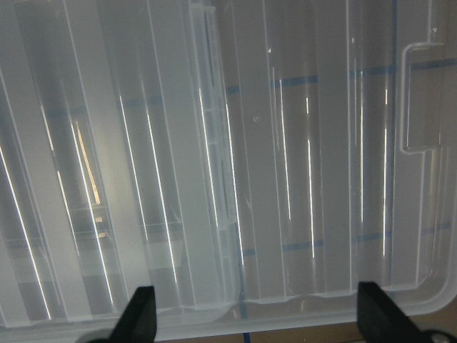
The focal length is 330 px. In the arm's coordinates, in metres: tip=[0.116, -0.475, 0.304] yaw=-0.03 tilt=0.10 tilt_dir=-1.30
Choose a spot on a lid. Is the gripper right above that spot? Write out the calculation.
Lid: pixel (246, 157)
Where the gripper would land: (239, 206)
Offset right in the image ≈ 0.007 m
Offset up in the image ≈ 0.044 m
Image right, in the arm's axes = (cos(yaw), sin(yaw)) = (cos(-0.03), sin(-0.03)) = (1.000, -0.030)
Image up, in the arm's axes = (-sin(yaw), cos(yaw)) = (0.030, 1.000)
Move = offset right × image right + offset up × image up = 0.007 × (1.000, -0.030) + 0.044 × (0.030, 1.000) = (0.008, 0.044) m
Target = tip + move = (0.116, -0.475) + (0.008, 0.044) = (0.124, -0.431) m
Distance to move = √(0.008² + 0.044²) = 0.045 m
Lined up (within 0.02 m)? 0.045 ≥ 0.02, so no
